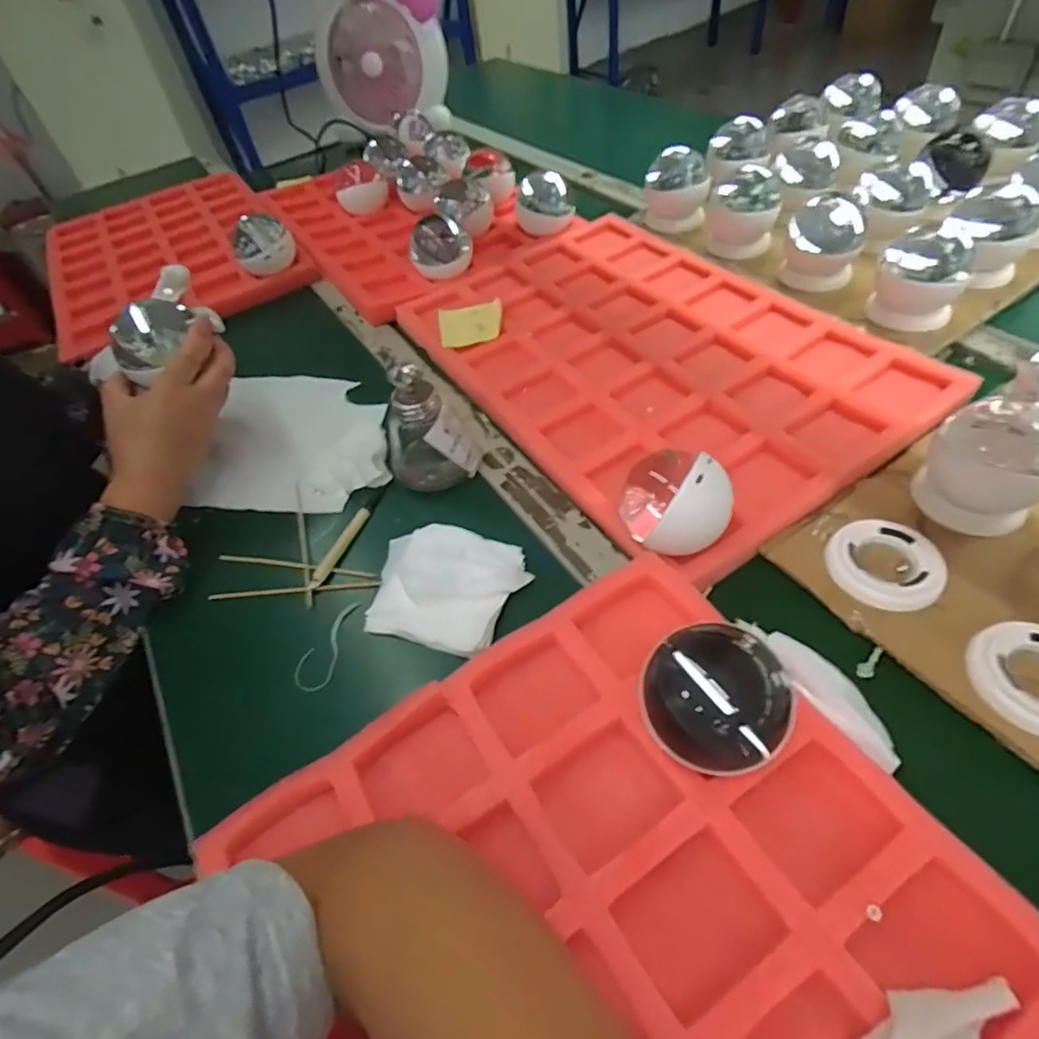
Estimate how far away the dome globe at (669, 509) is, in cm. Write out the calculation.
Opposite edges: (618, 502), (734, 502)
Physical size ≈ 8.2 cm
Apparent size = 734 - 618 = 116 px
Focal length ≈ 580 px
Distance from the camera = focal length · physical size / apparent size = 580 · 8.2 / 116 = 41.0 cm
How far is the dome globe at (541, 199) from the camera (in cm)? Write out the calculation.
Opposite edges: (542, 169), (542, 237)
Physical size ≈ 8.7 cm
Apparent size = 237 - 169 = 68 px
Distance from the camera = focal length · physical size / apparent size = 580 · 8.7 / 68 = 74.2 cm
